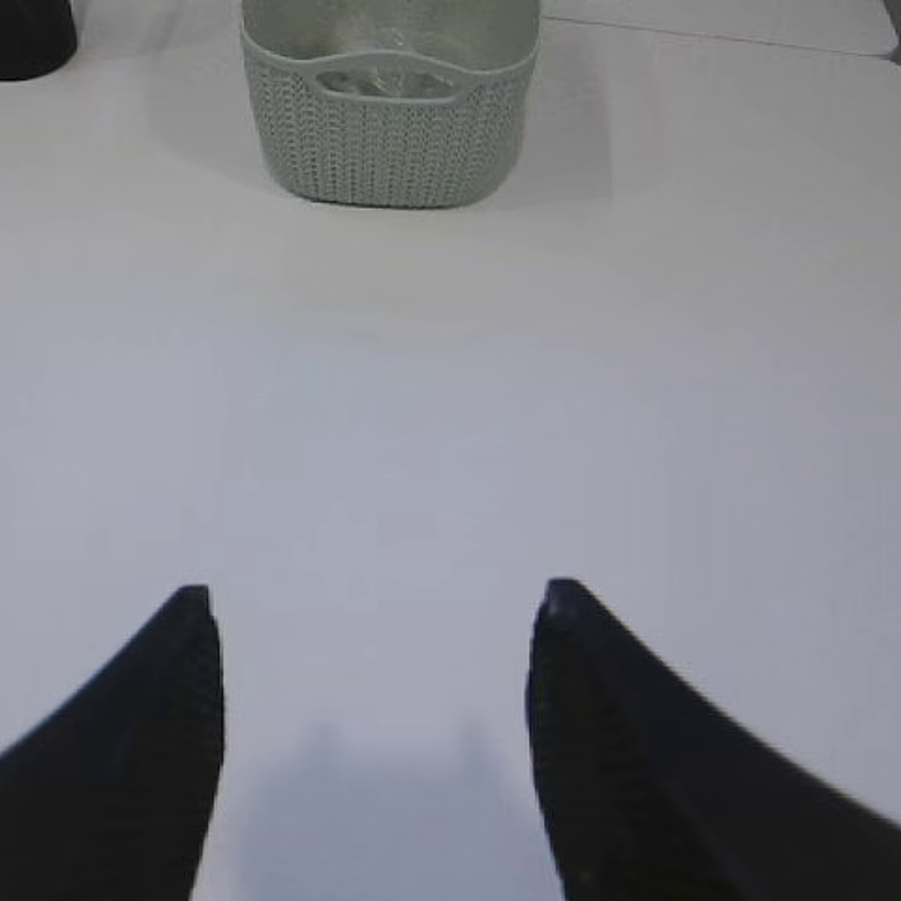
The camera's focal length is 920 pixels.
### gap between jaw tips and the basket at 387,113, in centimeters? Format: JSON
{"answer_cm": 36.7}

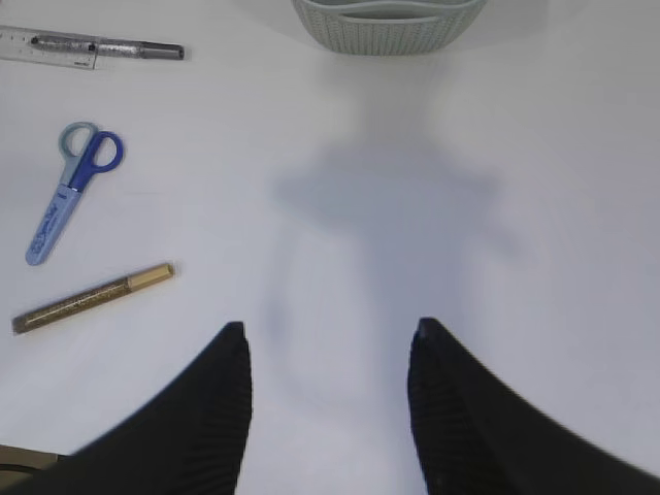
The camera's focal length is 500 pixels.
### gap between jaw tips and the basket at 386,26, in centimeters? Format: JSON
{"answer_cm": 28.7}

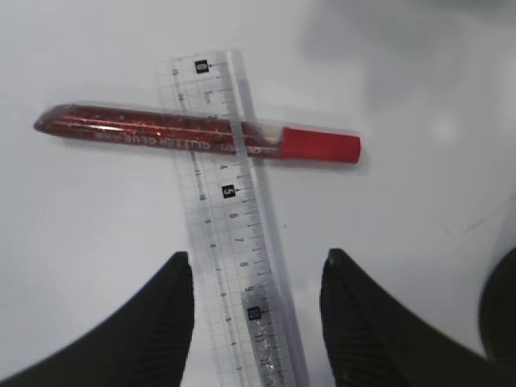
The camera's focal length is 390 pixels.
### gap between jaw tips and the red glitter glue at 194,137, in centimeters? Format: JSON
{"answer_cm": 6.2}

